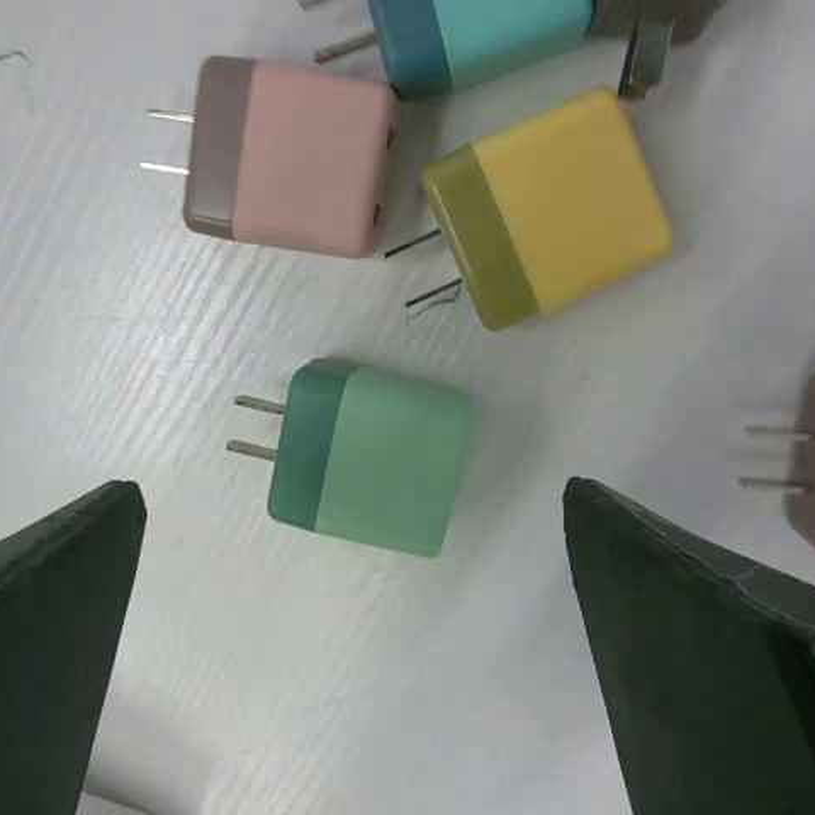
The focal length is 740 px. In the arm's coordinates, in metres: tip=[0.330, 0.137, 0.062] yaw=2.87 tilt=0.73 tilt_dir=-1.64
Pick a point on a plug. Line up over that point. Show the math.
Plug: at (372, 454)
Spot straight below the gripper: (368, 461)
Gap right in the image ≈ 0.000 m
Gap up in the image ≈ 0.002 m
Image right, in the arm's axes = (cos(yaw), sin(yaw)) = (cos(2.87), sin(2.87)) = (-0.963, 0.268)
Image up, in the arm's axes = (-sin(yaw), cos(yaw)) = (-0.268, -0.963)
Move = gap right × image right + gap up × image up = 0.000 × (-0.963, 0.268) + 0.002 × (-0.268, -0.963) = (-0.001, -0.002) m
Goal = tip + move = (0.330, 0.137) + (-0.001, -0.002) = (0.329, 0.135) m
Length of the move = √((-0.001)² + (-0.002)²) = 0.002 m
Lined up already (within 0.02 m)? 0.002 < 0.02, so yes
